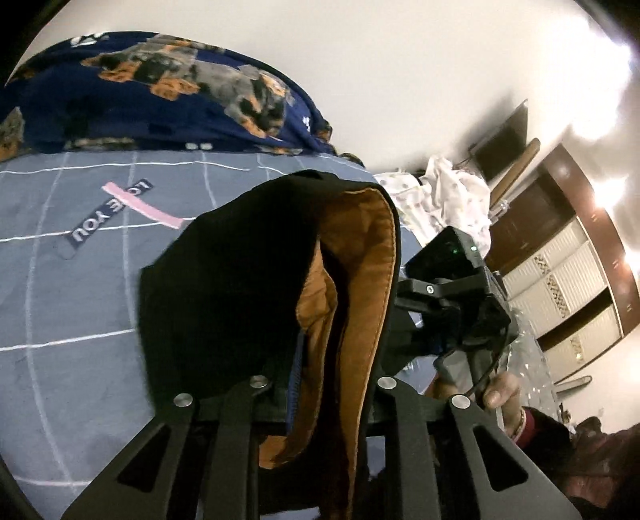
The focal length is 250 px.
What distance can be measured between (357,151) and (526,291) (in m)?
3.454

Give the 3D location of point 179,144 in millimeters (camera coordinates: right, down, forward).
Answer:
(-231, -207, 316)

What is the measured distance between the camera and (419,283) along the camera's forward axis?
127mm

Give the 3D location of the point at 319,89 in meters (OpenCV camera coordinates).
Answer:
(-0.004, -0.501, 0.543)

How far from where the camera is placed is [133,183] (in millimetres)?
243

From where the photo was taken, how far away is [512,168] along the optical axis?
1651mm

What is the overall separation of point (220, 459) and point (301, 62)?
27.03 inches

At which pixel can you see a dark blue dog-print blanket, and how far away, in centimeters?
[159, 100], 23.7 centimeters

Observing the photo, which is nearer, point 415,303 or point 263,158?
point 415,303

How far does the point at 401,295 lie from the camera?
129mm

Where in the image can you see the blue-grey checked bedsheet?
(72, 320)

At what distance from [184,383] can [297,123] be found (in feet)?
1.654

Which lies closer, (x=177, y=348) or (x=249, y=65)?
(x=177, y=348)

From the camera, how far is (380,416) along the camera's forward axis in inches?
2.73

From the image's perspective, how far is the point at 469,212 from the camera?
3.280ft

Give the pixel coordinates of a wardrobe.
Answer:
(567, 288)

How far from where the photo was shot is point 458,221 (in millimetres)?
974

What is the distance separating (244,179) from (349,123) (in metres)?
0.527

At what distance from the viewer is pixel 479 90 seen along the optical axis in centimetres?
73.4

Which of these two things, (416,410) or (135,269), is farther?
(135,269)
